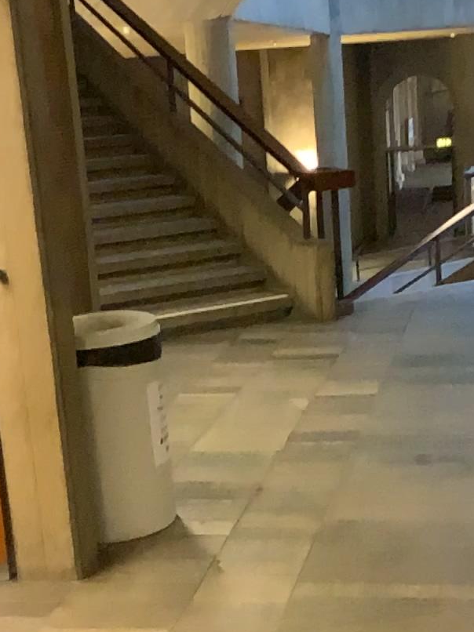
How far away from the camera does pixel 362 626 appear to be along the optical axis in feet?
11.1

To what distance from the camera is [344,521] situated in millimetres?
4199

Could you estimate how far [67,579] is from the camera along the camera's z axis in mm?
3893

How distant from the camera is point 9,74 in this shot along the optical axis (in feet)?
12.0

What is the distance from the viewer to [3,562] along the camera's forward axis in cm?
395
